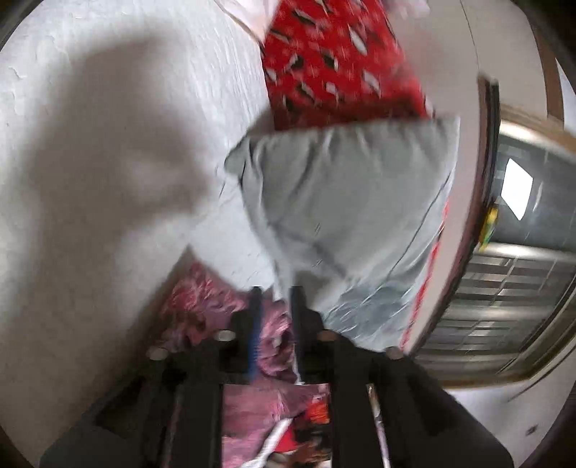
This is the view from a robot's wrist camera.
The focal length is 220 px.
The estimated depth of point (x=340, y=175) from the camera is 0.20 meters.
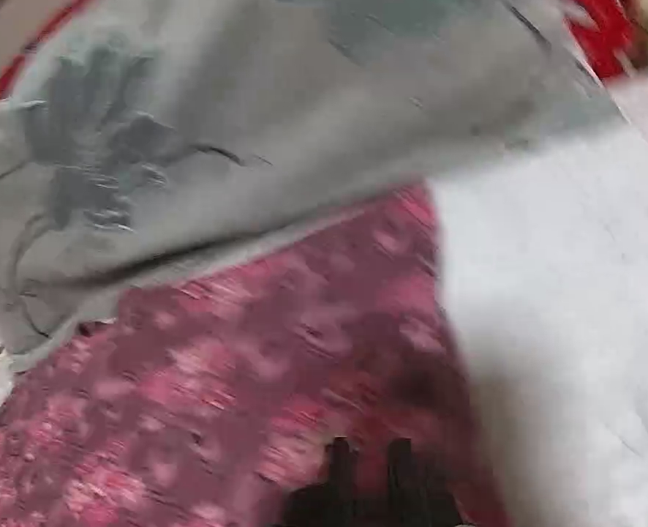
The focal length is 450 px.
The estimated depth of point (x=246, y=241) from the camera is 0.33 meters.
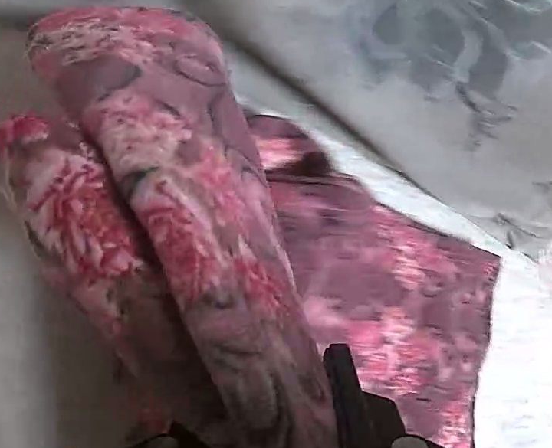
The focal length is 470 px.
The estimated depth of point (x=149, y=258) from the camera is 0.09 meters.
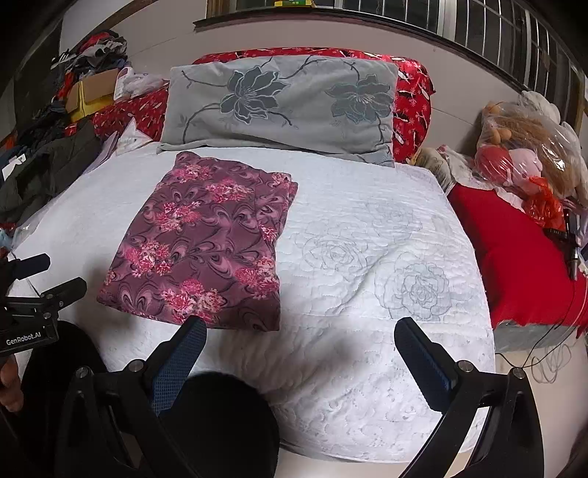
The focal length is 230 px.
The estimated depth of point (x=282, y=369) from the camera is 0.20 meters.
